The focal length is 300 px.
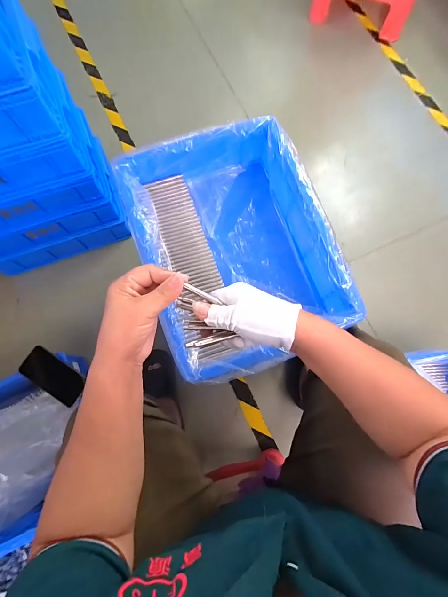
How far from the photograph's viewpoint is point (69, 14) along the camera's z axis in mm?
1127

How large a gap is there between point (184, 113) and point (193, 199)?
642 mm

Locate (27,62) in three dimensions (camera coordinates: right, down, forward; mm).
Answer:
(-296, -355, 448)

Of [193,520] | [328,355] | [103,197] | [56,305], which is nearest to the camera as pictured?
[328,355]

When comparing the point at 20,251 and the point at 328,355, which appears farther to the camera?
the point at 20,251

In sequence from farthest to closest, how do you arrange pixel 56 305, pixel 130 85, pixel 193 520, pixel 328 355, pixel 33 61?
pixel 130 85, pixel 56 305, pixel 33 61, pixel 193 520, pixel 328 355

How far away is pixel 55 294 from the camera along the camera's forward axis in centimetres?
87.9

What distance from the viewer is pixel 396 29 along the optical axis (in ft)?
3.442

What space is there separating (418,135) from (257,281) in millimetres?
917

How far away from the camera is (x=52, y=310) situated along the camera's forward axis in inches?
34.25

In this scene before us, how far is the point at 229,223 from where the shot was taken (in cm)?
60.6

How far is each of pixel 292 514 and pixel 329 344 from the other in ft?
0.530

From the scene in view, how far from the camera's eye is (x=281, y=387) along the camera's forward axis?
84.4 cm

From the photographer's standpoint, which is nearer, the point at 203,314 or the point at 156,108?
the point at 203,314

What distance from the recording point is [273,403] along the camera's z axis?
32.58 inches

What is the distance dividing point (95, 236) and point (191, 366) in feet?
1.985

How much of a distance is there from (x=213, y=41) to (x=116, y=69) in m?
0.387

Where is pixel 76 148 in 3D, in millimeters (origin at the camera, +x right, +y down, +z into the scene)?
(-294, -300, 594)

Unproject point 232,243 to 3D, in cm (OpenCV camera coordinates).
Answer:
(1.7, -11.1, 59.8)

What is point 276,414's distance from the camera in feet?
2.695

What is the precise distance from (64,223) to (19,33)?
398mm

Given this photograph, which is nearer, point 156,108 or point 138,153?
point 138,153

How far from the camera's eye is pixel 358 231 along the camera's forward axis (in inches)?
36.80
